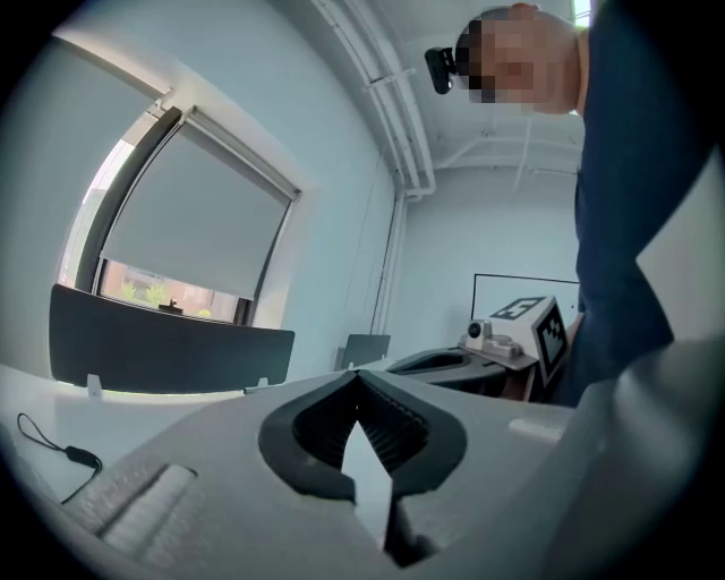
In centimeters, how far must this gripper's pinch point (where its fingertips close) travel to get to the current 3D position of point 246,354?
60.2

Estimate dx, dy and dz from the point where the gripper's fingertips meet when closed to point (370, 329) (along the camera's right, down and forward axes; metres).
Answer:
(0.088, 0.353, 1.556)

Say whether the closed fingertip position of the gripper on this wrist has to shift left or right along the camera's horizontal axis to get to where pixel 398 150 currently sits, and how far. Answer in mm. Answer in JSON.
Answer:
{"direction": "right", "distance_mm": 375}

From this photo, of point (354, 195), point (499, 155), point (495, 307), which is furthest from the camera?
point (499, 155)

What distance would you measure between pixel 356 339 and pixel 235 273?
2.673 feet

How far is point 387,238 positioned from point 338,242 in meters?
0.932

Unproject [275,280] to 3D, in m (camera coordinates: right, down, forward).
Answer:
(-0.429, -0.040, 0.806)

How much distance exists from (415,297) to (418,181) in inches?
54.07

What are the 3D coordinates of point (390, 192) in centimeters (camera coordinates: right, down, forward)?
(33.1, -110.6, 179.3)

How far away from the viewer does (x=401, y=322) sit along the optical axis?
1.888 metres

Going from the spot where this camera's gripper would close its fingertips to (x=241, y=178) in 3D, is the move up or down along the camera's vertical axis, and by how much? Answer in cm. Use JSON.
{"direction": "up", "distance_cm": 58.2}

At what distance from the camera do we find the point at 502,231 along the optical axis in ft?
5.332

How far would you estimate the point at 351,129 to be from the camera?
3.390ft

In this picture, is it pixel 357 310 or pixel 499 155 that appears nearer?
pixel 357 310

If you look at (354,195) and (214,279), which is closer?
(214,279)

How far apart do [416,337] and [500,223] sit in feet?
5.569

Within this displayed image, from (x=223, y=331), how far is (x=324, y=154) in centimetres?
102.1

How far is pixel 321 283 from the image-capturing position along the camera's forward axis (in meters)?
0.946

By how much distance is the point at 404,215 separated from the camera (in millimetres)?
2001

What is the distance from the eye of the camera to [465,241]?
179.7 cm

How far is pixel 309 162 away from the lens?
2.482 ft

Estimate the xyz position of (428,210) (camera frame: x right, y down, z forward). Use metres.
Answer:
(0.897, -1.043, 2.074)

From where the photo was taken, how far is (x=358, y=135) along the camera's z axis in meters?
1.122

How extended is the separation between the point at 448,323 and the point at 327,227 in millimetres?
1532

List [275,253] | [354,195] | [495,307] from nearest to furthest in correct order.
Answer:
[275,253], [354,195], [495,307]

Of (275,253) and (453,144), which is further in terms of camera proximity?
(453,144)

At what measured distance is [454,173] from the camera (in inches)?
80.24
